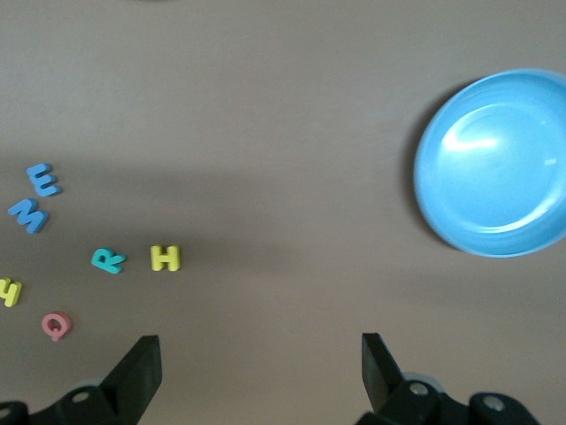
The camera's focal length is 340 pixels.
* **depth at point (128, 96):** 386 millimeters
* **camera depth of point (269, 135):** 389 millimeters
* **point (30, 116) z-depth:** 394 millimeters
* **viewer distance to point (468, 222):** 391 millimeters
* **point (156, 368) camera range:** 146 millimeters
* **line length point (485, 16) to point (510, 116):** 109 millimeters
